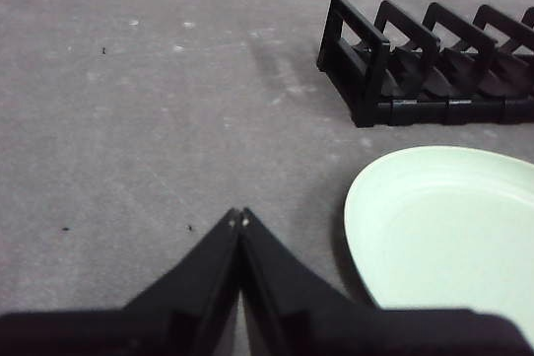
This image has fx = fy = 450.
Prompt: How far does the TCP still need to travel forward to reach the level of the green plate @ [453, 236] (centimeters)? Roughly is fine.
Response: 14 centimeters

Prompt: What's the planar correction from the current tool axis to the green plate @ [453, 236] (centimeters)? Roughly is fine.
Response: 14 centimeters to the right and 9 centimeters down

